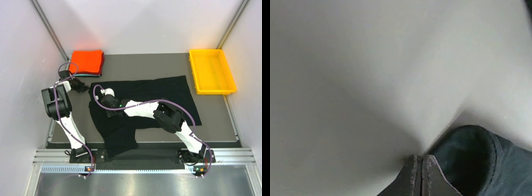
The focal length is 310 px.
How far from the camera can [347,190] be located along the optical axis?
0.128 metres

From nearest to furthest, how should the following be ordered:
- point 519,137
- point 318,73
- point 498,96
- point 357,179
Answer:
point 318,73 < point 357,179 < point 498,96 < point 519,137

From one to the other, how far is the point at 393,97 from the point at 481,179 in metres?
0.086

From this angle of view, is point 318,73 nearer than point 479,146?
Yes

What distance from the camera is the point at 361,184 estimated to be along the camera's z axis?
132 mm

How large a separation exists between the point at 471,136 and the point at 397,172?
0.045 metres

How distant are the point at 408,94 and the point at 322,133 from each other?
38mm

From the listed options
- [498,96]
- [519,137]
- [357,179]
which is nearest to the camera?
[357,179]

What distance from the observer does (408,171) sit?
118mm

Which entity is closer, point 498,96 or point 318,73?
point 318,73

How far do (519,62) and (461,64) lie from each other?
0.047m

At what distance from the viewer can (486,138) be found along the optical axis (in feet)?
0.538

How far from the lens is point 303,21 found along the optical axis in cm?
9.0

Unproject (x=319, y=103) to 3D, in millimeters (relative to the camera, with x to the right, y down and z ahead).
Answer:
(-27, 2, 104)

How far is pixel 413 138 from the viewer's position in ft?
0.454

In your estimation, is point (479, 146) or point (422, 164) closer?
point (422, 164)

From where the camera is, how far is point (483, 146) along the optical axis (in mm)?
166

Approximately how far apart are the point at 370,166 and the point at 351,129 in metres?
0.023

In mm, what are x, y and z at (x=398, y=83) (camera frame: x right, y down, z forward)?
(-1, -5, 120)

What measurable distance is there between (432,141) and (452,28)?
0.054 metres

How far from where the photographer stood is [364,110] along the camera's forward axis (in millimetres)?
116

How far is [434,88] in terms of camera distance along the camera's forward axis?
13.3 centimetres

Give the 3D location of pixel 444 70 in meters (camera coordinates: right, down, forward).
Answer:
(0.019, -0.012, 0.132)
